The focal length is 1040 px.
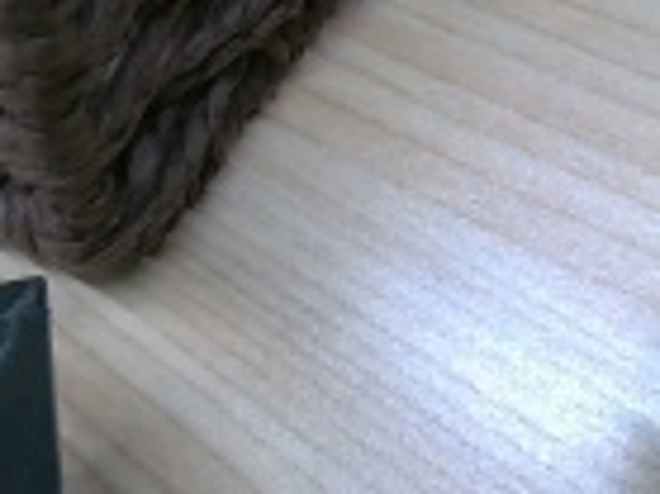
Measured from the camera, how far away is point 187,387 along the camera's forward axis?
11.9 cm

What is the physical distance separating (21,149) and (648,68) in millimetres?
91

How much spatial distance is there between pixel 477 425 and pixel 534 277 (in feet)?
0.07

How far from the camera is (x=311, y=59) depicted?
0.474ft

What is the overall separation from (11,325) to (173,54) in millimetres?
44

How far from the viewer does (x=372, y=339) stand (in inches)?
4.87

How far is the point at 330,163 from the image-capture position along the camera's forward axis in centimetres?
13.6

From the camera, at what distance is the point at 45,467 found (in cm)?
8.5

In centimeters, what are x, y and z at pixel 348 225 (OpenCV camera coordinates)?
(0.2, -0.3, 13.2)

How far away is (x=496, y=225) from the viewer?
13.3cm

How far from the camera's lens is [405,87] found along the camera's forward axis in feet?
0.47

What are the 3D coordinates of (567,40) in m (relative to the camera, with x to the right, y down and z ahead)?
(0.034, -0.030, 0.151)

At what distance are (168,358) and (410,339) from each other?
0.03m

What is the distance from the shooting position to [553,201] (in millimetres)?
136

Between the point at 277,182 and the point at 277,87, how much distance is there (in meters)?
0.01

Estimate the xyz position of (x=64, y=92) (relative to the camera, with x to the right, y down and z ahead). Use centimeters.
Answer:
(-2.5, -1.4, 9.5)

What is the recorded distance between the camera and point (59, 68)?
0.302 feet
